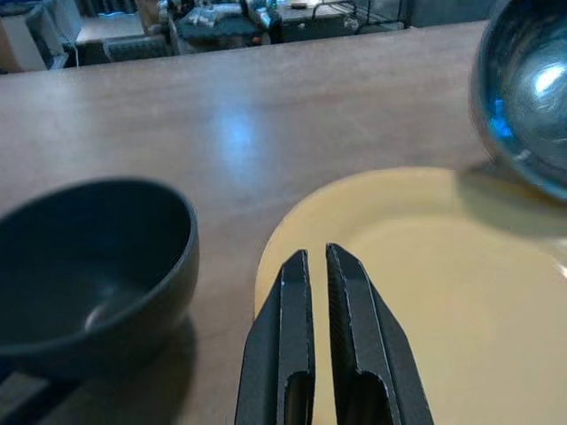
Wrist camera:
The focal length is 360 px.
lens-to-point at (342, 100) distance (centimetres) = 39.2
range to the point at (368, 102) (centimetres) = 38.8
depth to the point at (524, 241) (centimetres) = 21.4
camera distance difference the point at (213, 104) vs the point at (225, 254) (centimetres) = 18.2
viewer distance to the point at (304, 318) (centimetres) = 7.5
